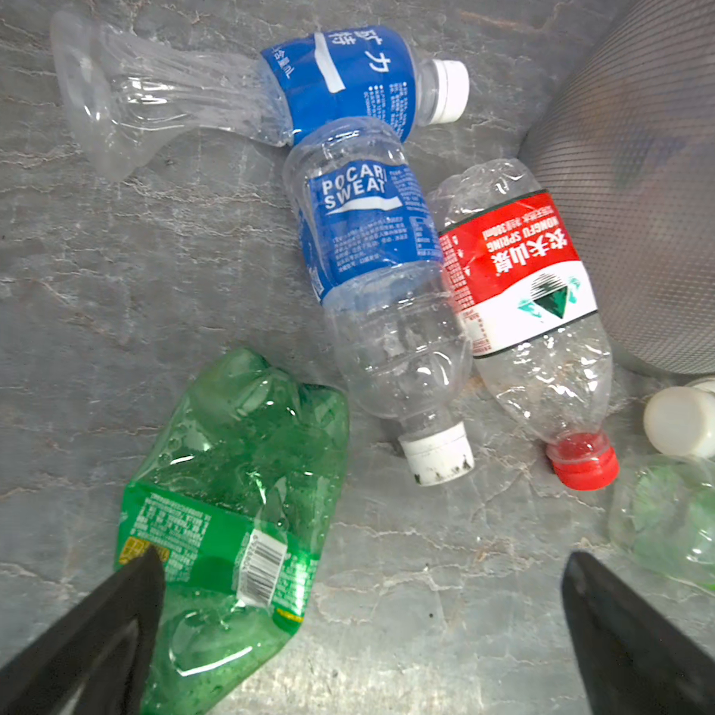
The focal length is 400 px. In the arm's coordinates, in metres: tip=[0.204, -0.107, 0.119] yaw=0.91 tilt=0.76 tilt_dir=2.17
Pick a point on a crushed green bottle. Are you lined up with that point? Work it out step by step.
Crushed green bottle: at (243, 496)
Spot straight below the gripper: (292, 529)
Error right in the picture ~ -0.021 m
Error up in the picture ~ 0.013 m
Picture right, in the arm's axes = (cos(yaw), sin(yaw)) = (cos(0.91), sin(0.91)) = (0.614, 0.790)
Picture up, in the arm's axes = (-sin(yaw), cos(yaw)) = (-0.790, 0.614)
Move = error right * picture right + error up * picture up = -0.021 * (0.614, 0.790) + 0.013 * (-0.790, 0.614) = (-0.023, -0.009) m
Target = tip + move = (0.204, -0.107) + (-0.023, -0.009) = (0.181, -0.116) m
Distance to move = sqrt((-0.023)**2 + (-0.009)**2) = 0.025 m
Lined up (within 0.02 m)? 0.025 >= 0.02, so no
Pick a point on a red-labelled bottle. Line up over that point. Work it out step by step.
Red-labelled bottle: at (516, 267)
Spot straight below the gripper: (292, 529)
Error right in the picture ~ 0.105 m
Error up in the picture ~ 0.114 m
Picture right, in the arm's axes = (cos(yaw), sin(yaw)) = (cos(0.91), sin(0.91)) = (0.614, 0.790)
Picture up, in the arm's axes = (-sin(yaw), cos(yaw)) = (-0.790, 0.614)
Move = error right * picture right + error up * picture up = 0.105 * (0.614, 0.790) + 0.114 * (-0.790, 0.614) = (-0.026, 0.153) m
Target = tip + move = (0.204, -0.107) + (-0.026, 0.153) = (0.178, 0.046) m
Distance to move = sqrt((-0.026)**2 + 0.153**2) = 0.155 m
Lined up before the move (within 0.02 m)? 0.155 >= 0.02, so no
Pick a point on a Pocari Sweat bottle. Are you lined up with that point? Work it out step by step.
Pocari Sweat bottle: at (367, 229)
Spot straight below the gripper: (292, 529)
Error right in the picture ~ 0.024 m
Error up in the picture ~ 0.117 m
Picture right, in the arm's axes = (cos(yaw), sin(yaw)) = (cos(0.91), sin(0.91)) = (0.614, 0.790)
Picture up, in the arm's axes = (-sin(yaw), cos(yaw)) = (-0.790, 0.614)
Move = error right * picture right + error up * picture up = 0.024 * (0.614, 0.790) + 0.117 * (-0.790, 0.614) = (-0.078, 0.091) m
Target = tip + move = (0.204, -0.107) + (-0.078, 0.091) = (0.126, -0.016) m
Distance to move = sqrt((-0.078)**2 + 0.091**2) = 0.120 m
Lined up (within 0.02 m)? 0.120 >= 0.02, so no
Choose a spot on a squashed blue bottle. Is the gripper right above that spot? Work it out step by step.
Squashed blue bottle: at (329, 80)
Spot straight below the gripper: (292, 529)
Error right in the picture ~ 0.006 m
Error up in the picture ~ 0.190 m
Picture right, in the arm's axes = (cos(yaw), sin(yaw)) = (cos(0.91), sin(0.91)) = (0.614, 0.790)
Picture up, in the arm's axes = (-sin(yaw), cos(yaw)) = (-0.790, 0.614)
Move = error right * picture right + error up * picture up = 0.006 * (0.614, 0.790) + 0.190 * (-0.790, 0.614) = (-0.146, 0.121) m
Target = tip + move = (0.204, -0.107) + (-0.146, 0.121) = (0.058, 0.014) m
Distance to move = sqrt((-0.146)**2 + 0.121**2) = 0.190 m
Lined up (within 0.02 m)? 0.190 >= 0.02, so no
